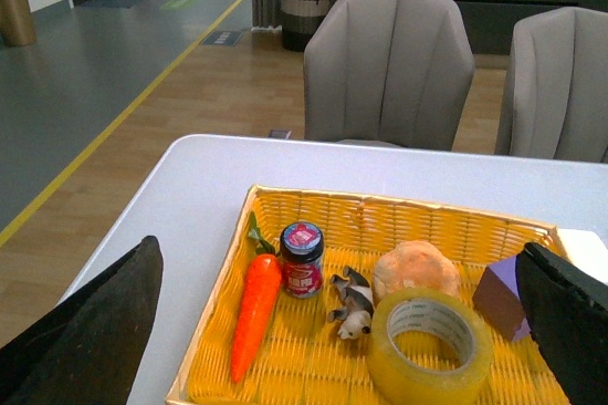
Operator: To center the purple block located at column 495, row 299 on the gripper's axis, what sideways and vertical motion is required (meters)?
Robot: right by 0.202, then down by 0.284
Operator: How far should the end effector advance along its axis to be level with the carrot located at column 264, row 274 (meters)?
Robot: 0.277
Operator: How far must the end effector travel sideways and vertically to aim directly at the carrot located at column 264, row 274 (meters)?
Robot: left by 0.041, then down by 0.276
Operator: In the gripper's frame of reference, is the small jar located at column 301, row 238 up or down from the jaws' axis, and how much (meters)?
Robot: down by 0.231
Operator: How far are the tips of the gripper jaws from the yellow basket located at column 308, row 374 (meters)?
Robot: 0.371
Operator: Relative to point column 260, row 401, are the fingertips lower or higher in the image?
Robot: higher
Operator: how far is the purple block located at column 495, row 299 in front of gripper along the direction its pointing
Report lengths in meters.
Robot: 0.248
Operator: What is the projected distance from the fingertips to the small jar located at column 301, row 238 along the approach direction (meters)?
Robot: 0.284
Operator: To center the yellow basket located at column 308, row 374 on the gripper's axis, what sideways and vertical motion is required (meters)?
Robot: right by 0.006, then down by 0.320
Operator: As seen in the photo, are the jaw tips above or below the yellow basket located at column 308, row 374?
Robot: above
